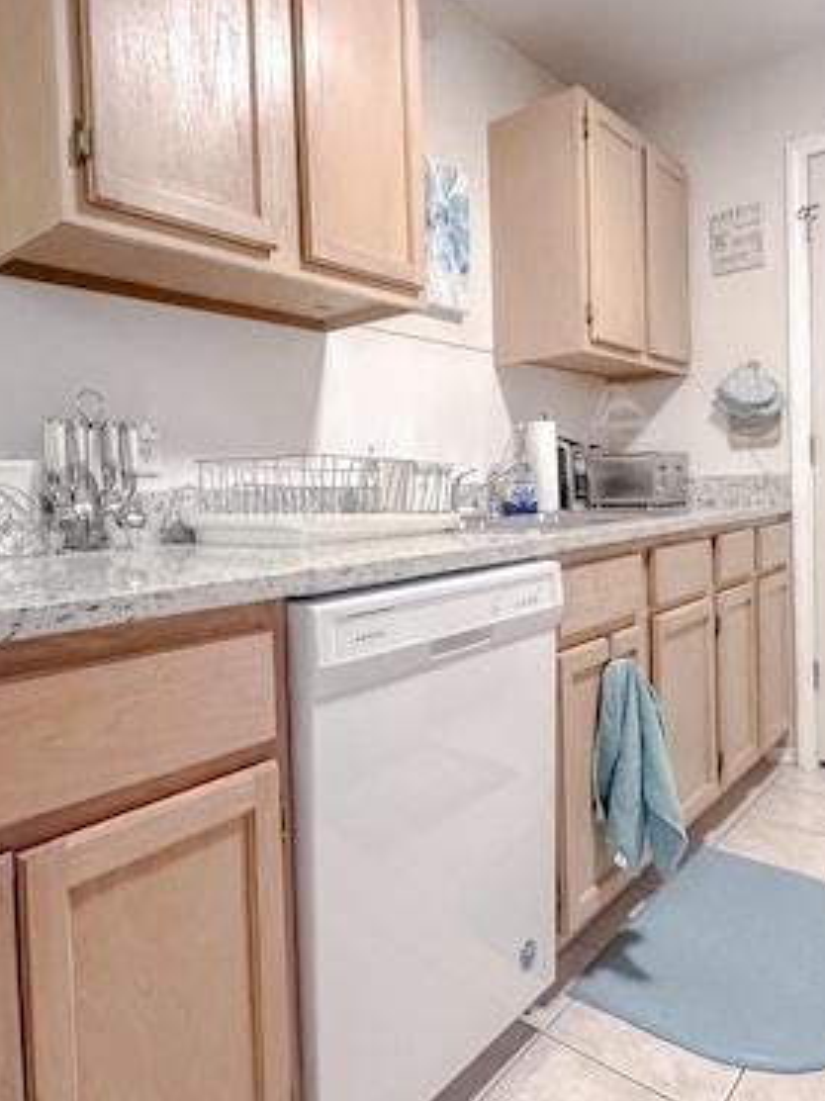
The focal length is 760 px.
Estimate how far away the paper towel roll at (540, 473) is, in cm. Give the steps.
Opposite edges: (540, 419), (543, 515)
True size ≈ 29.0 cm
Size in the image = sqrt((543 - 540)^2 + (515 - 419)^2) = 96 px
Depth = focal length * true size / size in the image = 760 * 29.0 / 96 = 229.6 cm
